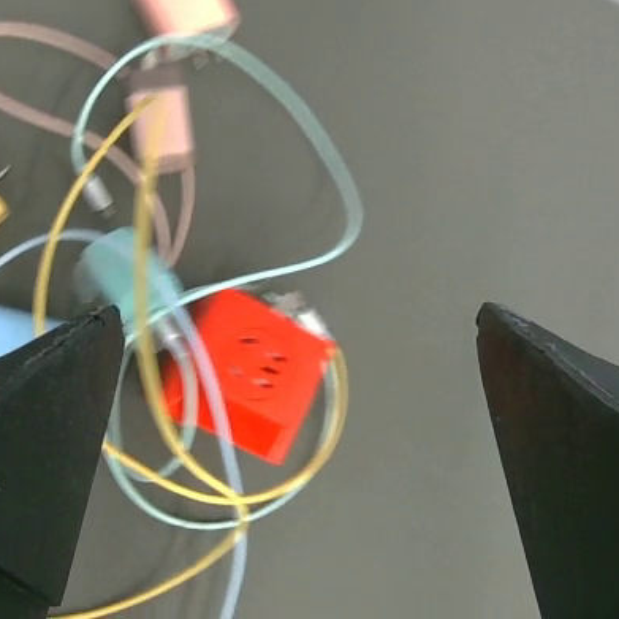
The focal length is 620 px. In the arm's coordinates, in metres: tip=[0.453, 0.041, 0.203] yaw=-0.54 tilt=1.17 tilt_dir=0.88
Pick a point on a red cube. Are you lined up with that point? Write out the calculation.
Red cube: at (246, 374)
Where the gripper would land if lowered straight down: (207, 359)
Error right in the image ≈ 0.017 m
Error up in the image ≈ -0.006 m
Image right, in the arm's axes = (cos(yaw), sin(yaw)) = (cos(-0.54), sin(-0.54)) = (0.858, -0.514)
Image up, in the arm's axes = (-sin(yaw), cos(yaw)) = (0.514, 0.858)
Move = error right × image right + error up × image up = 0.017 × (0.858, -0.514) + (-0.006) × (0.514, 0.858) = (0.012, -0.014) m
New position = tip + move = (0.453, 0.041) + (0.012, -0.014) = (0.465, 0.027) m
Length of the move = √(0.012² + (-0.014)²) = 0.018 m
Lined up (within 0.02 m)? 0.018 < 0.02, so yes
